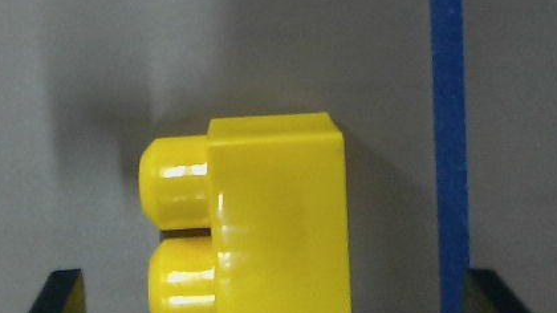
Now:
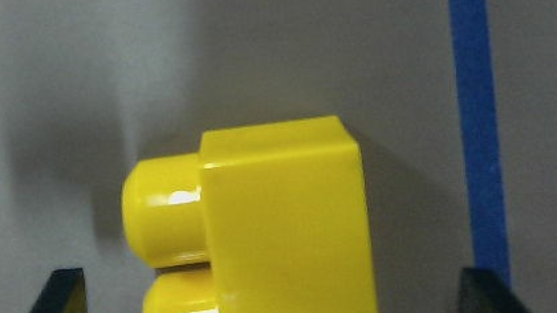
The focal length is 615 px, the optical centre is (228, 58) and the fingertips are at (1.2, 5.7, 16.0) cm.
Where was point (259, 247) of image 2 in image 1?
[253, 218]
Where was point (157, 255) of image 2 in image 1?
[165, 219]
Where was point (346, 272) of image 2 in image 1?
[326, 249]
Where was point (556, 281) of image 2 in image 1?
[510, 273]
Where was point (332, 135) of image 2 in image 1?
[322, 128]
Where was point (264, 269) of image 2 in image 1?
[255, 238]
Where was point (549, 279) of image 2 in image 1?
[504, 270]
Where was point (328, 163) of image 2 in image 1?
[317, 152]
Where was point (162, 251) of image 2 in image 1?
[170, 216]
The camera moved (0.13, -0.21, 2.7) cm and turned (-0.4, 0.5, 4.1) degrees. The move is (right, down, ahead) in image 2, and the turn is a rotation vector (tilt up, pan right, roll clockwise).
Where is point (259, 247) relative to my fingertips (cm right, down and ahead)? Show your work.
Match in image 1: (253, 218)
Lens distortion: small
Corrected for the turn = (253, 218) rotated by (0.4, -0.5, -4.1) degrees = (259, 211)
Parallax in y = 211 - 247 = -36 px
Pixels from centre = 211 - 58 = 153 px
Depth = (focal length * move down - pixels from centre * move ahead) / parallax = (615 * (-0.21) - 153 * 2.7) / (-36) = (-129.15 - 413.1) / (-36) = -542.25 / (-36) = 15.1 cm
Right of the camera = (x - centre x) * depth / focal length = (259 - 228) * 15.1 / 615 = 0.8 cm
Down from the camera = (y - centre y) * depth / focal length = (247 - 58) * 15.1 / 615 = 4.6 cm
Offset = (right, down, depth) - fingertips = (0.8, 4.6, 15.1) - (1.2, 5.7, 16.0) = (-0.4, -1.1, -0.9) cm
Between the fingers? maybe
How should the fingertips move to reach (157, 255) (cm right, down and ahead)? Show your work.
Match in image 1: (165, 219)
Lens distortion: small
Corrected for the turn = (165, 219) rotated by (0.4, -0.5, -4.1) degrees = (171, 219)
Parallax in y = 219 - 255 = -36 px
Pixels from centre = 219 - 58 = 161 px
Depth = (focal length * move down - pixels from centre * move ahead) / parallax = (615 * (-0.21) - 161 * 2.7) / (-36) = (-129.15 - 434.7) / (-36) = -563.85 / (-36) = 15.7 cm
Right of the camera = (x - centre x) * depth / focal length = (157 - 228) * 15.7 / 615 = -1.8 cm
Down from the camera = (y - centre y) * depth / focal length = (255 - 58) * 15.7 / 615 = 5.0 cm
Offset = (right, down, depth) - fingertips = (-1.8, 5.0, 15.7) - (1.2, 5.7, 16.0) = (-3.0, -0.7, -0.3) cm
Between the fingers? maybe
